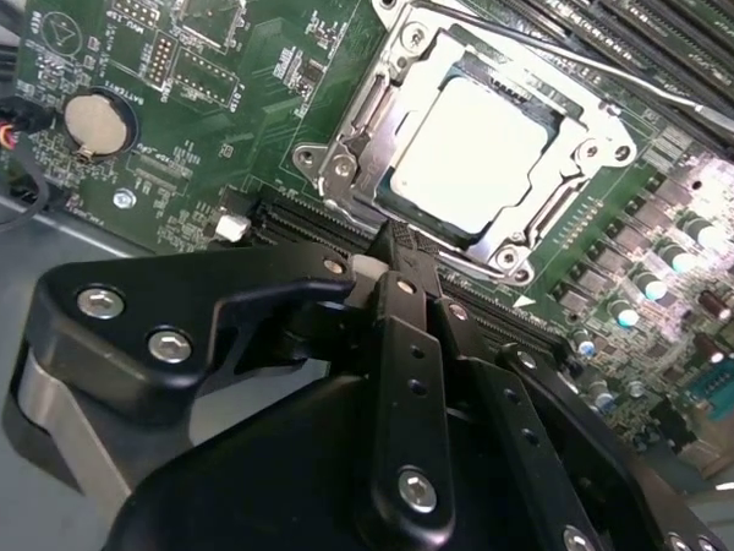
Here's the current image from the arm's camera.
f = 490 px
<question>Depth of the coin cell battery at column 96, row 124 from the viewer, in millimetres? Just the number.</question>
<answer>159</answer>
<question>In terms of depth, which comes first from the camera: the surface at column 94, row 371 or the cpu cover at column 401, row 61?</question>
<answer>surface at column 94, row 371</answer>
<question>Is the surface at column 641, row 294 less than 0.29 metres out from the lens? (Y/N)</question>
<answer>Y</answer>
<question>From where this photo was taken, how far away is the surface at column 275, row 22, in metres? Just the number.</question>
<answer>0.149</answer>
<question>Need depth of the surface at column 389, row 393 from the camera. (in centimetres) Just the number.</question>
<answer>7.7</answer>
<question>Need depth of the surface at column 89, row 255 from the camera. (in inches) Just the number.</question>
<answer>6.9</answer>
